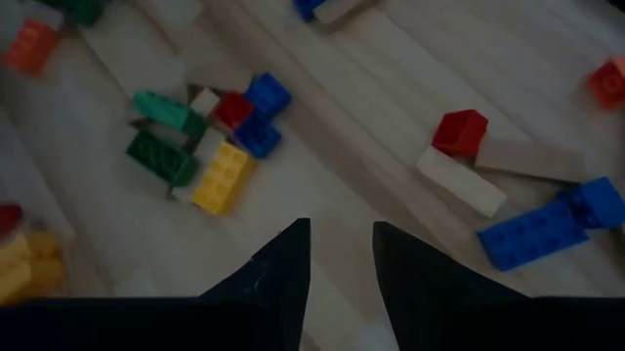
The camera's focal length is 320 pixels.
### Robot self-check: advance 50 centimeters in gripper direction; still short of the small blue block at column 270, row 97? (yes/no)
no

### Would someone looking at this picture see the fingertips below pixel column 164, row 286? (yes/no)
No.

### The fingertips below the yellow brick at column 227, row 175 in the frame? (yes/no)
Yes.

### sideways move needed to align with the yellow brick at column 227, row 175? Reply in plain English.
The horizontal offset in the image from the tool tip to the yellow brick at column 227, row 175 is 9.3 centimeters left.

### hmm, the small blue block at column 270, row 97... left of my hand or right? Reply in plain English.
To center on the small blue block at column 270, row 97, the arm must translate left.

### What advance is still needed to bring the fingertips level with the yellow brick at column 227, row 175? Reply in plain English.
Looking down the gripper's axis, the fingertips are behind the yellow brick at column 227, row 175 by 18.1 centimeters.

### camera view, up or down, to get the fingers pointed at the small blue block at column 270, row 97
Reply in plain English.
To line up on the small blue block at column 270, row 97, the camera view shows the gripper should go up.

